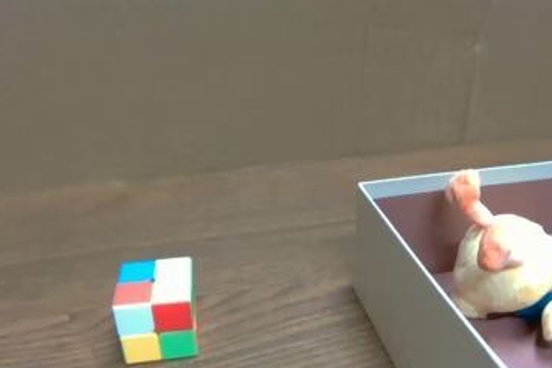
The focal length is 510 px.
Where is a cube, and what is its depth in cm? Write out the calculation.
Pixel: (152, 292)
Edge pixels: (150, 259), (157, 358)
Size in pixels = sqrt((157 - 150)^2 + (358 - 259)^2) = 99 px
Actual size ≈ 6.7 cm
Depth = focal length * actual size / size in pixels = 510 * 6.7 / 99 = 34.5 cm
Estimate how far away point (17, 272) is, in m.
0.438
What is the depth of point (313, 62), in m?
0.574
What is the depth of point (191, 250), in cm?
45.9
